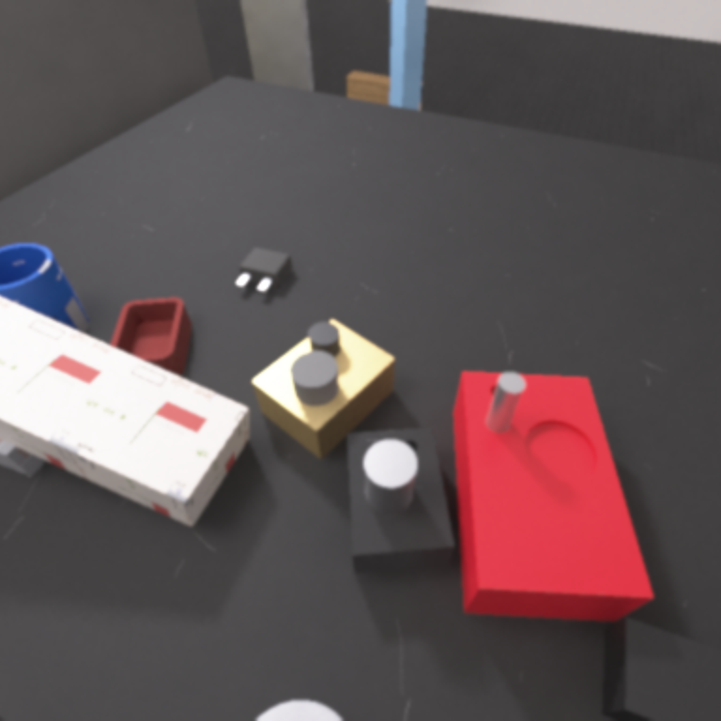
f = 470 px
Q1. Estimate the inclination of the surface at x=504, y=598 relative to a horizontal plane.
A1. 89°

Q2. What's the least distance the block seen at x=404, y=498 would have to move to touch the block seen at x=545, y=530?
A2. 0.8 centimetres

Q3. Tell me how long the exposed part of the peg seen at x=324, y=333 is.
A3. 1.6 centimetres

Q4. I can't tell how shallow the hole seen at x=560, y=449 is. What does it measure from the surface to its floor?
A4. 0.5 centimetres

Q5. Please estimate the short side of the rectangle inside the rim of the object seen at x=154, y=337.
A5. 3.9 centimetres

